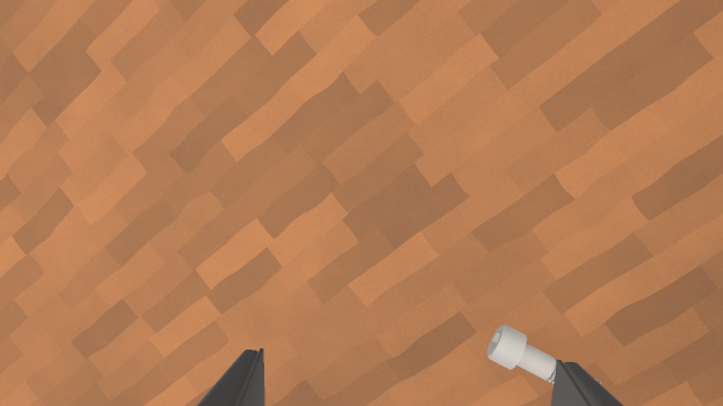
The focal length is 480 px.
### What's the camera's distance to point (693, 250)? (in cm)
14.8 centimeters

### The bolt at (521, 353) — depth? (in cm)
15.2 centimeters

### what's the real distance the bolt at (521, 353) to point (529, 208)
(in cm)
4.6 centimeters

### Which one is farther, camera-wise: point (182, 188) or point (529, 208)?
point (182, 188)

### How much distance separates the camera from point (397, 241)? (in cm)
16.7 centimeters

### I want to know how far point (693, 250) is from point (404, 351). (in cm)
9.7 centimeters

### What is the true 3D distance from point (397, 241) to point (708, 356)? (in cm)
10.4 centimeters

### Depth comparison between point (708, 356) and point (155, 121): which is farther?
point (155, 121)

